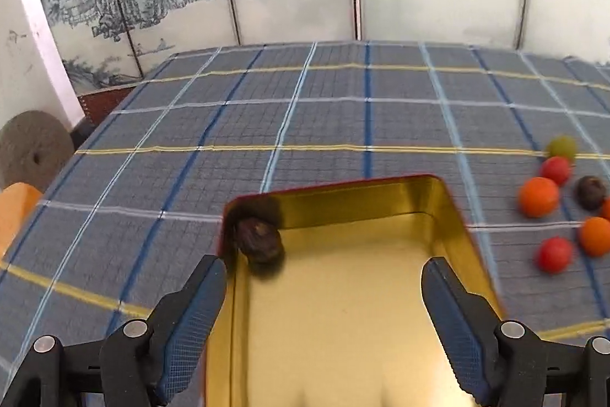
Estimate the dark wrinkled fruit located at (258, 239)'s real width, not how big it looks in the image. Use centimetres. Roughly is fine.
Answer:
About 4 centimetres
between the green fruit located at (563, 146) and the dark wrinkled fruit located at (258, 239) which is further from camera
Answer:
The green fruit
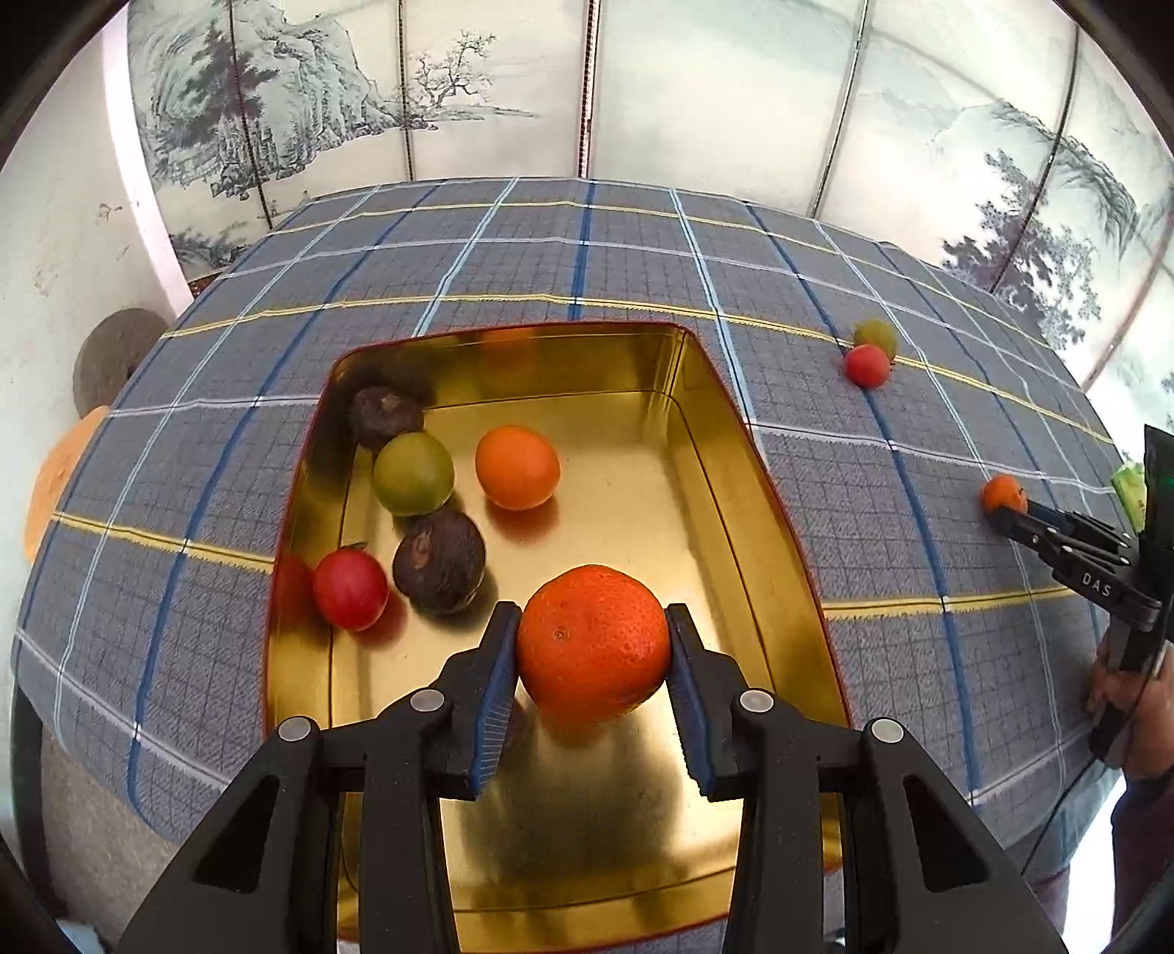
Estimate the smaller orange located at (519, 472)'s real width, not how big it looks in the image. Use centimetres. Roughly is fine.
Answer:
About 4 centimetres
between the smaller orange located at (519, 472) and the large orange located at (593, 634) which is further from camera
Answer:
The smaller orange
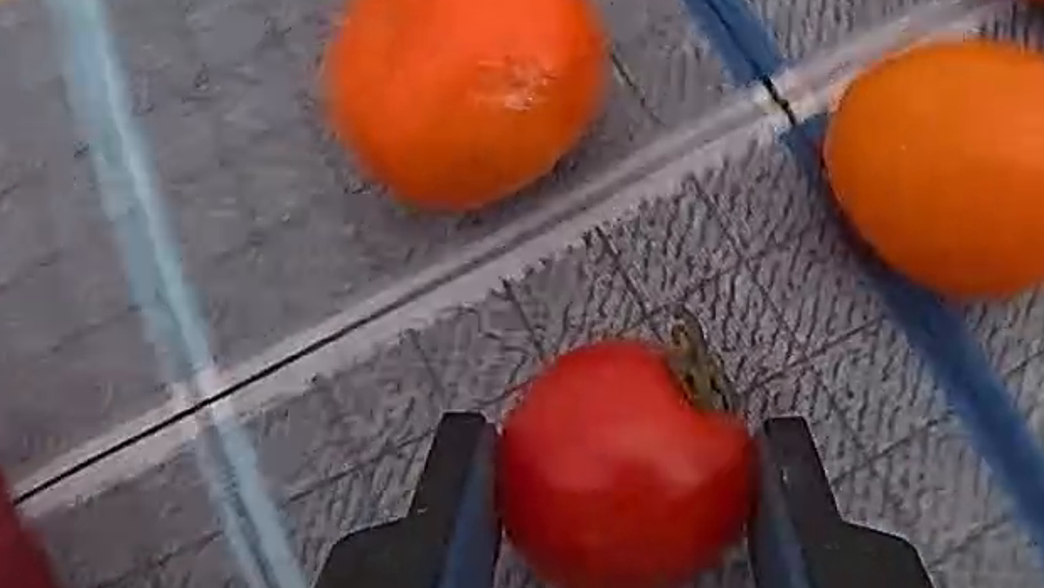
Estimate the red tomato-like fruit located at (627, 491)'s real width, not how big it looks in the image. Use centimetres. Roughly is fine.
Answer:
About 3 centimetres
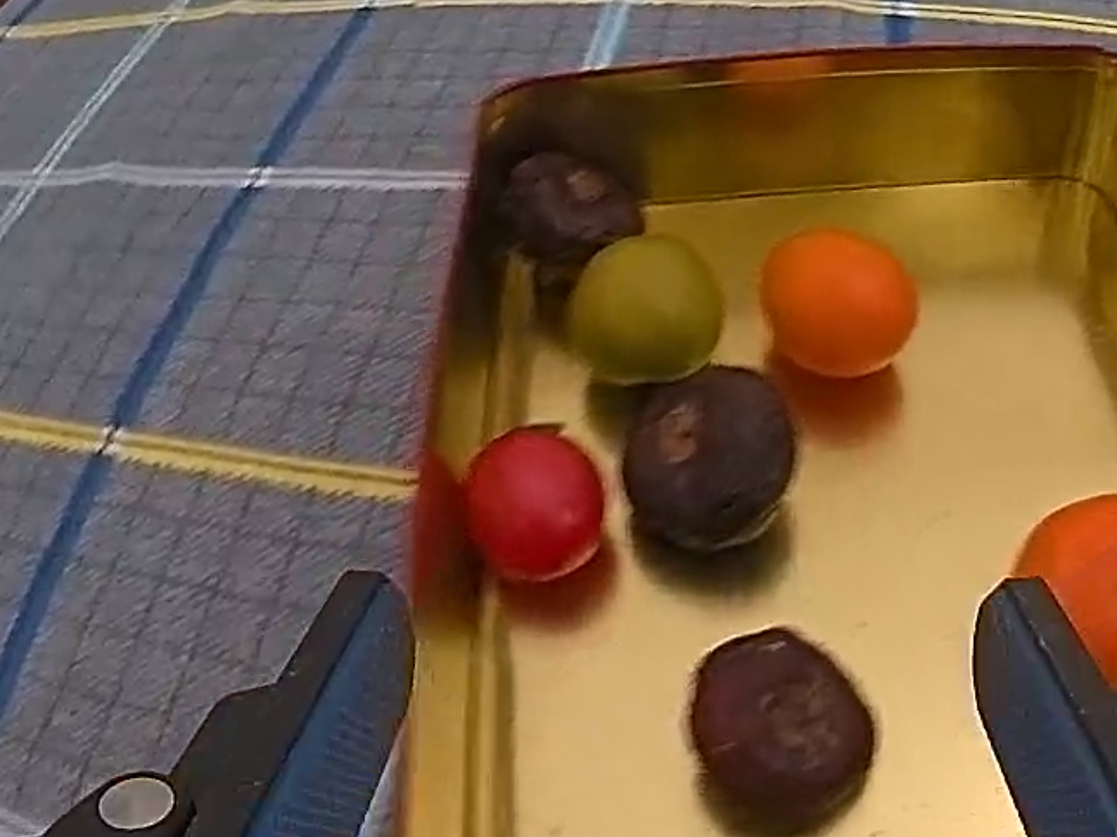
Estimate the green round fruit located at (649, 300)'s real width, not how big it looks in the image. Use centimetres. Roughly is fine.
Answer:
About 4 centimetres
